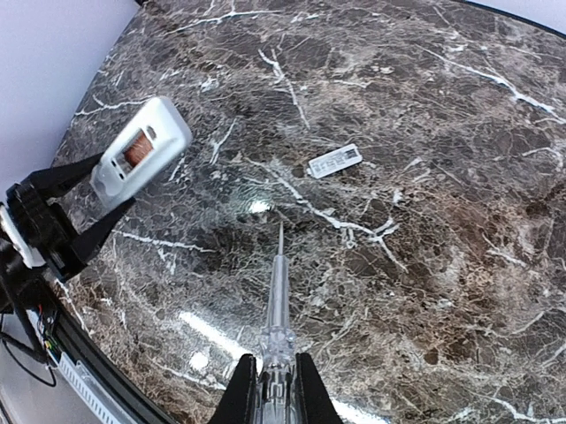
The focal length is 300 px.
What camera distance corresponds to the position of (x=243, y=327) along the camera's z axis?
0.328m

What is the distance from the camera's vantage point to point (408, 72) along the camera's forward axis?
1.057 ft

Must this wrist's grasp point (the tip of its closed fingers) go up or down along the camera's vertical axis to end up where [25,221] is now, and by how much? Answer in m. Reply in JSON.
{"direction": "up", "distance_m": 0.046}

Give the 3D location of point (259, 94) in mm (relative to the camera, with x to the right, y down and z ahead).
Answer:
(-21, -162, 392)

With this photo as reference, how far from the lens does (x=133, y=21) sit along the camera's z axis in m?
0.601

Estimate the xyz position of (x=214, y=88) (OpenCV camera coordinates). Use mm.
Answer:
(-91, -187, 427)

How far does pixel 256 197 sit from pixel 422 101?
23.0 centimetres

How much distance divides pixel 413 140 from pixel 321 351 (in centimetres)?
24.8

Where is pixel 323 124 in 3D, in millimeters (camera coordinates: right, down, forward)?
(58, -104, 348)

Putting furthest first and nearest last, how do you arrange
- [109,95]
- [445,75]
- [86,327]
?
[109,95] > [86,327] > [445,75]

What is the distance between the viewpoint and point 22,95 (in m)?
0.487

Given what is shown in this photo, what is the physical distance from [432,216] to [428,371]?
158mm

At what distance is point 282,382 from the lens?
0.241 feet

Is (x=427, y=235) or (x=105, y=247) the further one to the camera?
(x=105, y=247)

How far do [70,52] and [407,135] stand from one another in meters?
0.754

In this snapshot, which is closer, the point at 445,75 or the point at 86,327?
the point at 445,75

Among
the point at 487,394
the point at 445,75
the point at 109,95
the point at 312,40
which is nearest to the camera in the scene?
the point at 487,394

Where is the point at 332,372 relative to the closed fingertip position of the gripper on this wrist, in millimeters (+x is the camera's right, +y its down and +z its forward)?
(60, 114, 188)

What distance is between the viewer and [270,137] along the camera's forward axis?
0.370 metres

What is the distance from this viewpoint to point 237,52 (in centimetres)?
42.9

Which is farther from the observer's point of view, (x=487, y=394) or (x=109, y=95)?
(x=109, y=95)

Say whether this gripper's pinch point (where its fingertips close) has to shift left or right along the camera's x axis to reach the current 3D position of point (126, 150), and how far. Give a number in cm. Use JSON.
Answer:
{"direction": "left", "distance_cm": 13.1}

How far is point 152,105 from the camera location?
20.9 centimetres

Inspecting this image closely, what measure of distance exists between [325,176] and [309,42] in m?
0.209

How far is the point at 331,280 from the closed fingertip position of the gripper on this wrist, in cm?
22.1

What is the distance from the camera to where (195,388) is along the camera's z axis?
33.1 centimetres

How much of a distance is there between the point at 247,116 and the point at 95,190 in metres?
0.217
